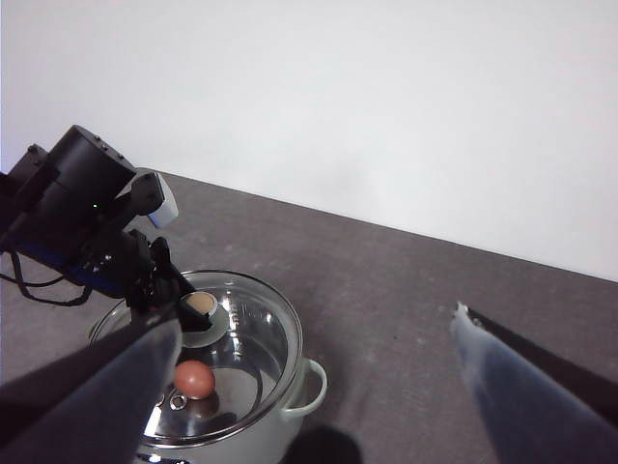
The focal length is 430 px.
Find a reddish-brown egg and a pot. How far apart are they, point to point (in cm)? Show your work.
Reddish-brown egg: at (194, 377), depth: about 52.8 cm
Pot: at (247, 422), depth: about 43.7 cm
Difference across the image: about 8.0 cm
Depth difference = 52.8 - 43.7 = 9.1 cm
Straight-line distance = sqrt(difference across the image^2 + depth difference^2) = sqrt(8.0^2 + 9.1^2) = 12.1 cm
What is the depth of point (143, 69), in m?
0.930
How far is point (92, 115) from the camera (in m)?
1.067
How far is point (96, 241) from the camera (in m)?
0.381
